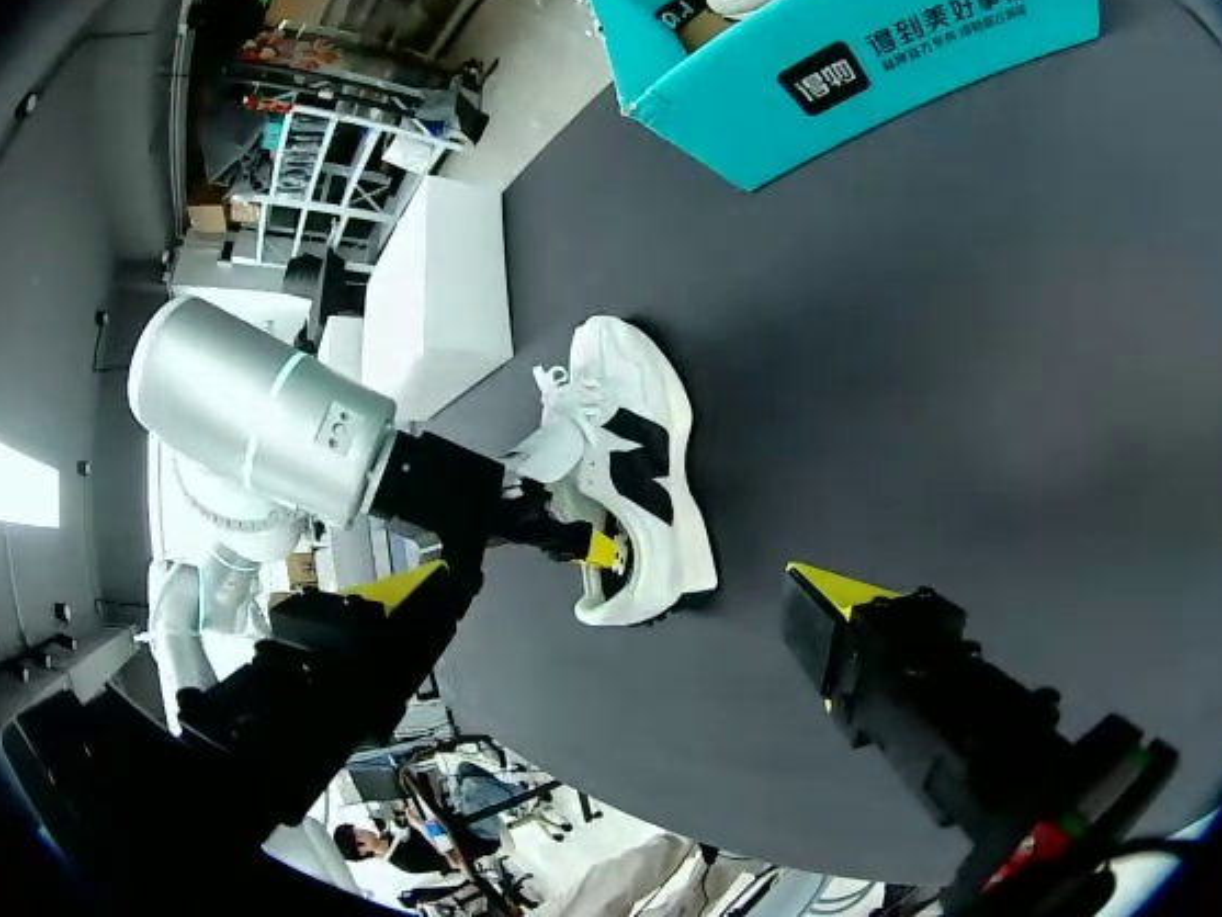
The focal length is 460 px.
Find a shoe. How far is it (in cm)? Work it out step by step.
Pixel: (621, 395)
Edge pixels: (568, 477), (683, 460)
Size in the image = √((683 − 568)² + (477 − 460)²) = 116 px
True size ≈ 10.2 cm
Distance = focal length × true size / size in the image = 460 × 10.2 / 116 = 40.4 cm
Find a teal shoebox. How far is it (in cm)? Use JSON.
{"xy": [900, 60], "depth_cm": 20.7}
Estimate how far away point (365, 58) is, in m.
2.383
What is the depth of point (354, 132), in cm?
304.0
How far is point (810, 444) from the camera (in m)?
0.330
